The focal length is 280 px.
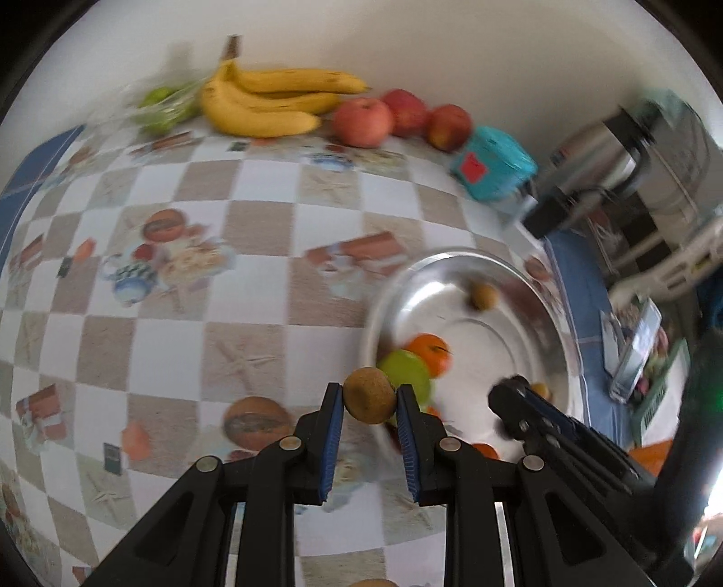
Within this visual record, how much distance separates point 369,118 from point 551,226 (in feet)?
0.835

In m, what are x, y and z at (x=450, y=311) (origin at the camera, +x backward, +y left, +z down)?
(-0.255, -0.080, -0.006)

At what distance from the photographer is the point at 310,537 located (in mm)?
155

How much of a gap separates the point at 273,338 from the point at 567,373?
0.292 metres

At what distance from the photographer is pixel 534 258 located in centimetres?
33.1

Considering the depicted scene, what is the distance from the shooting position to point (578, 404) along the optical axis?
0.269 m

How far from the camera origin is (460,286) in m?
0.264

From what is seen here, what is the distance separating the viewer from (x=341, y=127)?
0.896 feet

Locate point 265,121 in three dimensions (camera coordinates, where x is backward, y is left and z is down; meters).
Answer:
(-0.247, 0.117, -0.228)

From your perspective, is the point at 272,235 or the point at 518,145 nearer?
the point at 272,235

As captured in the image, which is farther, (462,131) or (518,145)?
(462,131)

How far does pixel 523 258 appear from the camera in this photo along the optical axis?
321mm

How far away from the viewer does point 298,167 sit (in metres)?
0.263

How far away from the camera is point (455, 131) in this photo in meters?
0.320

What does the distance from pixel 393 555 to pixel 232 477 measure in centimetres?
18.6

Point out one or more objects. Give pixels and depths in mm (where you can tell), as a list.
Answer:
- small brown fruit (368, 394): 110 mm
- steel kettle (601, 153)
- checked tablecloth (180, 316): 184 mm
- teal box (495, 163): 276 mm
- steel bowl (452, 267): 246 mm

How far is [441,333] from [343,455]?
0.134 metres

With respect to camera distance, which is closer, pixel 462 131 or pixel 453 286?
pixel 453 286
